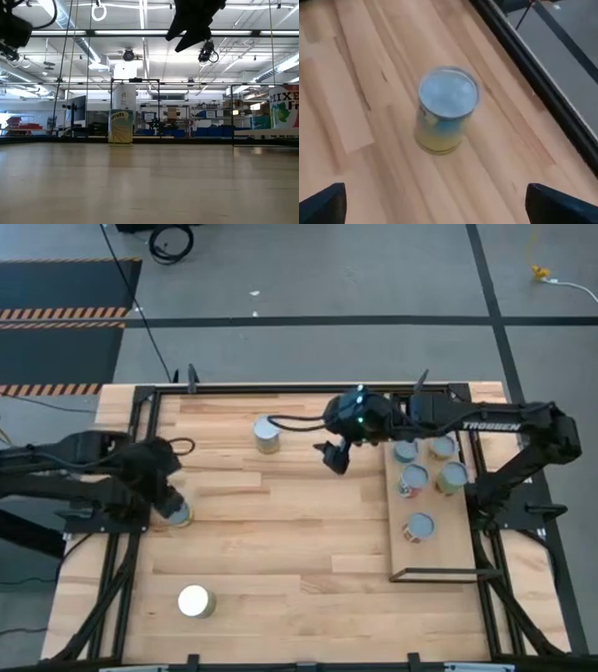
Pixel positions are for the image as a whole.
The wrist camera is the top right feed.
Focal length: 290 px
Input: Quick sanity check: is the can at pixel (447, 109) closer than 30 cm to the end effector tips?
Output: yep
